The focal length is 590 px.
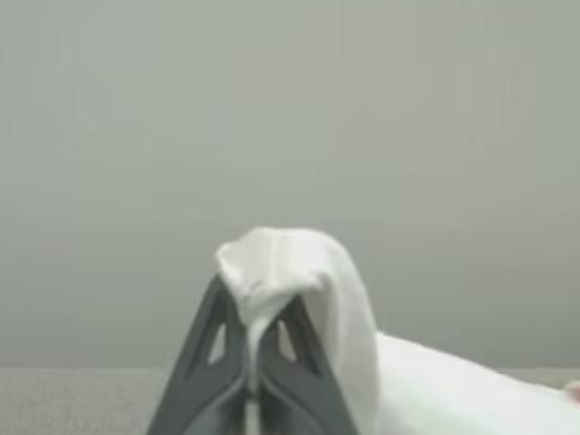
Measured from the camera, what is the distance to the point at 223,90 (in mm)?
534

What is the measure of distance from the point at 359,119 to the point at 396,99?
0.126ft

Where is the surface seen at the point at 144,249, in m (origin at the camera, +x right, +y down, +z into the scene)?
(-0.149, 0.032, 0.586)

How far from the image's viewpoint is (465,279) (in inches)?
26.40

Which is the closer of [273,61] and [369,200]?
[273,61]

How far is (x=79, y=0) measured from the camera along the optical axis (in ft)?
1.573

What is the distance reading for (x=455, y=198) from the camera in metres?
0.625

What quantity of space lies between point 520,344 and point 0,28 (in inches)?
25.81

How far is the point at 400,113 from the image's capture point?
0.575m

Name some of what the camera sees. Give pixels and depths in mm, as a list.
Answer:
- pale wall [303, 17]: 520 mm

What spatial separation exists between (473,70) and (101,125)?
1.140ft

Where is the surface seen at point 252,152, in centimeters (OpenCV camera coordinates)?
(-3.7, -6.3, 56.3)

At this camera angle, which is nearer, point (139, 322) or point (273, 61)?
point (273, 61)

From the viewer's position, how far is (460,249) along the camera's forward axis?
0.652 metres

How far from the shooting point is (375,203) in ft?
2.004

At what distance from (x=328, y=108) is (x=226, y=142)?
10.0 cm

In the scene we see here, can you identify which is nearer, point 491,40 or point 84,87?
point 84,87

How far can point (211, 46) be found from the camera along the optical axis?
0.516 m
